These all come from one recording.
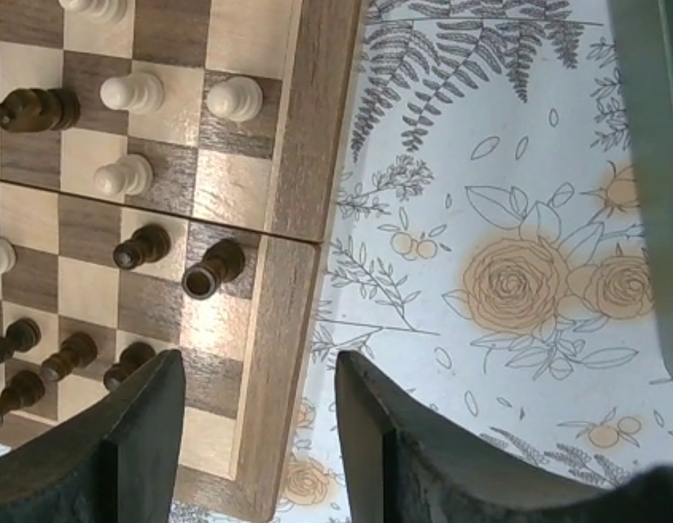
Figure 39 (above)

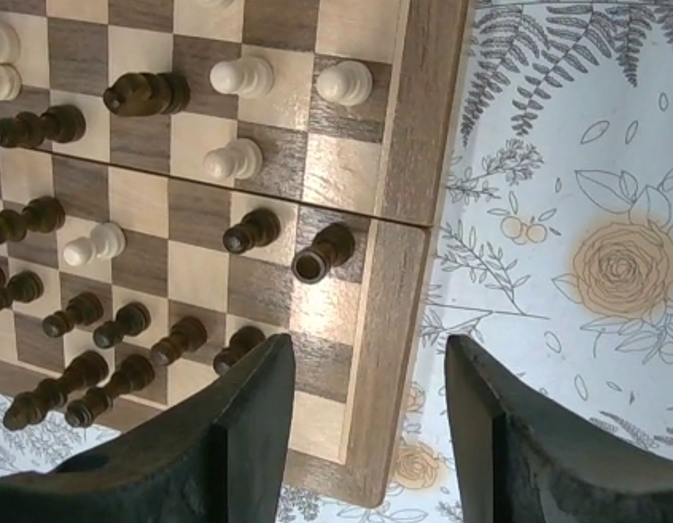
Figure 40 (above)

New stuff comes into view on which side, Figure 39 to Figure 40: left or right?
Left
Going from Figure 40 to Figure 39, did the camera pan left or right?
Right
